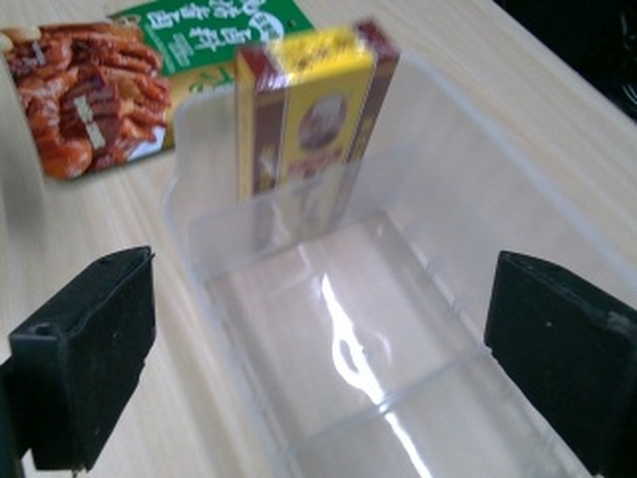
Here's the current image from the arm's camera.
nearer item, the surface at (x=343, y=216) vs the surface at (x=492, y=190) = The surface at (x=492, y=190).
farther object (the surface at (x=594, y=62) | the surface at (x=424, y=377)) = The surface at (x=594, y=62).
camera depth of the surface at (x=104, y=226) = 24.8 cm.
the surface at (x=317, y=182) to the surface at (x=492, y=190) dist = 8.2 cm.
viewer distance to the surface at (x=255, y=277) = 24.6 cm.
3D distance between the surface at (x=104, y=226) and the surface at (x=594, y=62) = 148.0 cm.
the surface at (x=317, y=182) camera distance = 21.0 cm.
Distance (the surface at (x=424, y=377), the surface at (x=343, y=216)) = 9.9 cm.
